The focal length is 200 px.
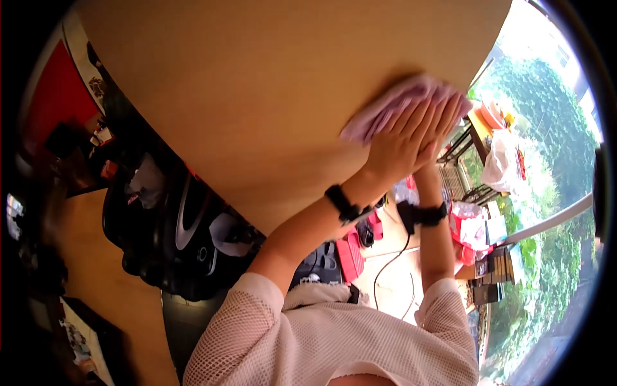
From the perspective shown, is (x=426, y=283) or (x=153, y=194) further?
(x=153, y=194)

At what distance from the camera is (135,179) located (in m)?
0.764

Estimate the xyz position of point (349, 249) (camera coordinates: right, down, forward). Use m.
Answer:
(0.298, 0.398, 1.346)

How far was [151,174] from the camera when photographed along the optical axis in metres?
0.836

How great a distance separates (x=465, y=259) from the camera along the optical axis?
102.7 cm

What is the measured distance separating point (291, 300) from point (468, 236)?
1338mm

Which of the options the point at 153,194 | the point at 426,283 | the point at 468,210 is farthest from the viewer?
the point at 468,210

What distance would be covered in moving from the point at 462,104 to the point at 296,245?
0.340 metres

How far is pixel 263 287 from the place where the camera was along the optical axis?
0.764ft

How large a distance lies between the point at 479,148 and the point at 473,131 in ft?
0.424

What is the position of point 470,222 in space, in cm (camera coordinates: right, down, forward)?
(112.1, 20.2, 101.0)

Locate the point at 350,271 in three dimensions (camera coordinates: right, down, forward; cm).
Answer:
(30.6, 55.9, 131.5)

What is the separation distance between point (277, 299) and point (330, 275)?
116.8 cm

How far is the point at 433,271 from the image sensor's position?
0.300 m

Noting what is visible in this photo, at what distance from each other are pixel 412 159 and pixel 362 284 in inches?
51.38

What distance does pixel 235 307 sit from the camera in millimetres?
198

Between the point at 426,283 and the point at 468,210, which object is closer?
the point at 426,283

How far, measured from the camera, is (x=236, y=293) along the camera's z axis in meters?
0.221

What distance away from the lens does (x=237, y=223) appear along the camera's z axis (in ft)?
4.467

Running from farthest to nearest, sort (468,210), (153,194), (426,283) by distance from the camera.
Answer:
1. (468,210)
2. (153,194)
3. (426,283)

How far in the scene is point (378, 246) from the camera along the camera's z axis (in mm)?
1384

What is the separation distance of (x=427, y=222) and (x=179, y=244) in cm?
107.3
